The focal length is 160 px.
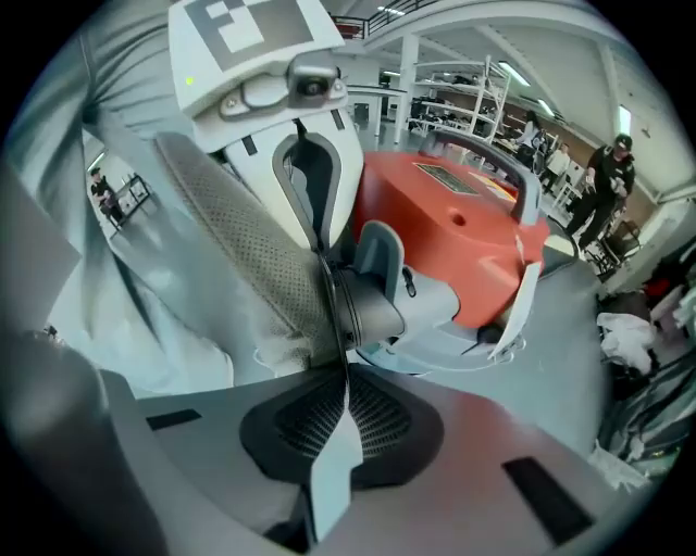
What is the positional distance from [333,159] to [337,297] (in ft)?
0.370

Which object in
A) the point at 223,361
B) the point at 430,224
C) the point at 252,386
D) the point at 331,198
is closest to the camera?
the point at 252,386

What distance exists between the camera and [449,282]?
0.111 meters

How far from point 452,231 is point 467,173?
0.482 ft

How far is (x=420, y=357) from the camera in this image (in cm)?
14.8

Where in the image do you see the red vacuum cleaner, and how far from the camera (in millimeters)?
(458,216), 96 millimeters

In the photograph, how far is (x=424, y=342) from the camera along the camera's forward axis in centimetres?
14.4

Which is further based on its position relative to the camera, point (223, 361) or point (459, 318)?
point (223, 361)

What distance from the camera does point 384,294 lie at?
114 millimetres

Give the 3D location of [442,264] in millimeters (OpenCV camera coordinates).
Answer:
(65, -12, 104)

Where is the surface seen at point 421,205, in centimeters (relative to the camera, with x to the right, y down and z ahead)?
(4.7, -4.9, 9.4)

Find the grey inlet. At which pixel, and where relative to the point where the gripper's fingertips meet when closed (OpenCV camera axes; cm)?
(430, 304), offset (6.9, -3.6, 1.0)

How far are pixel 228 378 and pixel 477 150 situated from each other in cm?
67.2

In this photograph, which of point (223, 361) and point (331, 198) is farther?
point (223, 361)

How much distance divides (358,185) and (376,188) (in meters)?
0.026

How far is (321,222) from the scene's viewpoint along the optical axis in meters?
0.132

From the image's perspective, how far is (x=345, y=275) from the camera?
0.120 metres

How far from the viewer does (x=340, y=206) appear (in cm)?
13.1

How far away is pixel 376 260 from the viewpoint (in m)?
0.109
